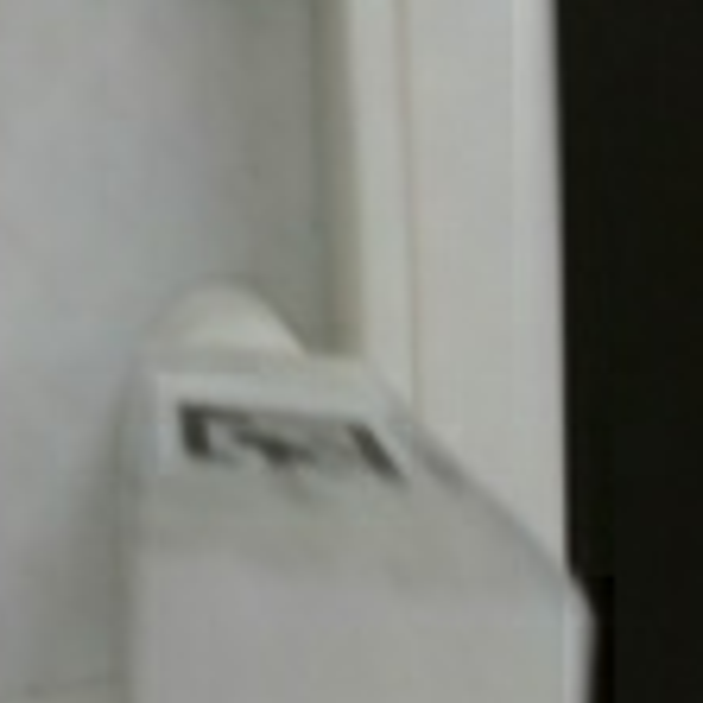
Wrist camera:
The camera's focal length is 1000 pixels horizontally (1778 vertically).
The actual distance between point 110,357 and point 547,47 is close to 7.0cm.
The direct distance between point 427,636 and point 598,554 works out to 11.5cm.
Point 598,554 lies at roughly 18.2cm from the camera.
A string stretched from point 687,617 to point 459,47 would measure 8.4cm.
